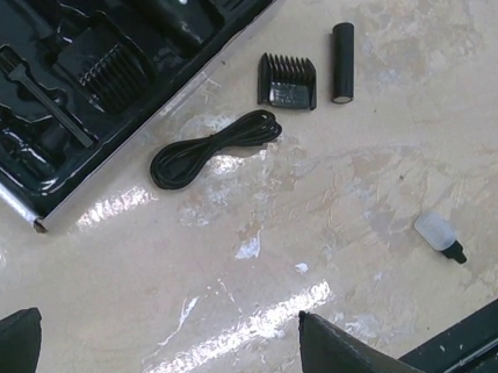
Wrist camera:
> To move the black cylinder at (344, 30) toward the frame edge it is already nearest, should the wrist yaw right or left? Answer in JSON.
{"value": "left"}
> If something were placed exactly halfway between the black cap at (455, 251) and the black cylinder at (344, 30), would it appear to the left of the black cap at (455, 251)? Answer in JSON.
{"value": "yes"}
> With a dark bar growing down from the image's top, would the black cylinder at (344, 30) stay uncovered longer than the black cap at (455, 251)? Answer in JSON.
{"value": "no"}
